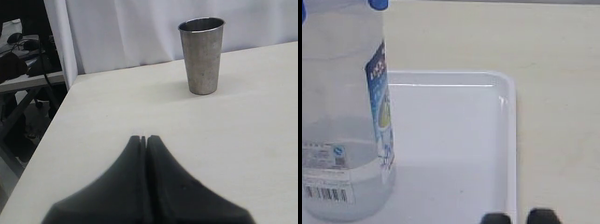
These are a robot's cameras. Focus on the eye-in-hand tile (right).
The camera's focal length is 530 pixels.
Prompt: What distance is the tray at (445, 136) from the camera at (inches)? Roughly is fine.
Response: 18

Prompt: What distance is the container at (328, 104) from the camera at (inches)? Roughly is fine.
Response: 13

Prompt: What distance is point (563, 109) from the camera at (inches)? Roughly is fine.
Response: 20

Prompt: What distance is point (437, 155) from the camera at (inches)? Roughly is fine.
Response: 17

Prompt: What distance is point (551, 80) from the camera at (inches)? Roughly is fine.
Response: 21

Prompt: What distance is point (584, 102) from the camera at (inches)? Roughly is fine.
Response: 20

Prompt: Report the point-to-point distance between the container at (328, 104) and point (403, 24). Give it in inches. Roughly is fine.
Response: 15

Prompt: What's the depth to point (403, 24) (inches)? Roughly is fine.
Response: 27

